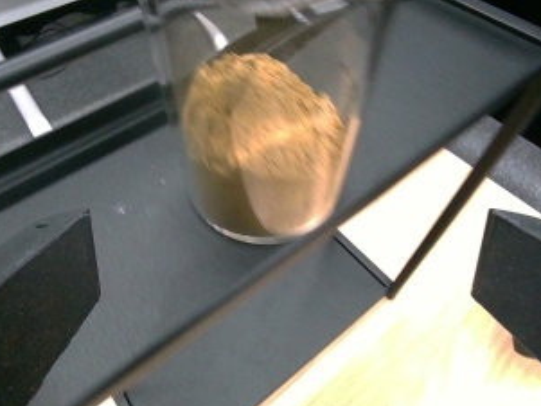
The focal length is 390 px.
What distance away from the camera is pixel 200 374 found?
15.64 inches

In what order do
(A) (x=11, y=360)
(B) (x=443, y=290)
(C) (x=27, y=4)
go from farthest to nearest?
1. (C) (x=27, y=4)
2. (B) (x=443, y=290)
3. (A) (x=11, y=360)

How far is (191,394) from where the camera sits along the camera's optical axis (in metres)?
0.38

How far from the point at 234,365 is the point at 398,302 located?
0.23m

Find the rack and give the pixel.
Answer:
(144, 254)

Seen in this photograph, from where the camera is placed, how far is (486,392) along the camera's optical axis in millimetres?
456

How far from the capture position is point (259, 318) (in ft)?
1.49

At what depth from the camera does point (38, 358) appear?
69 mm

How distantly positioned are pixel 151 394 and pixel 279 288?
189 mm

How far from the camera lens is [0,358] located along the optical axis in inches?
2.30

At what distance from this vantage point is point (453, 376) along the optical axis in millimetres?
458

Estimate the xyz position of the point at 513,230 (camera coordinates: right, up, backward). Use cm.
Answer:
(5.1, -0.6, -8.6)

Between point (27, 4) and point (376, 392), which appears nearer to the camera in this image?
point (376, 392)

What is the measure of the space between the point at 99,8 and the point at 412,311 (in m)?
1.75

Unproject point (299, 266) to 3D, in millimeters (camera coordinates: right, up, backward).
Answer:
(37, -84, -518)

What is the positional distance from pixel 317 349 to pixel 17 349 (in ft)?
1.37

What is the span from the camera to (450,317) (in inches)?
20.41

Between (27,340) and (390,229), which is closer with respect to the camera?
(27,340)
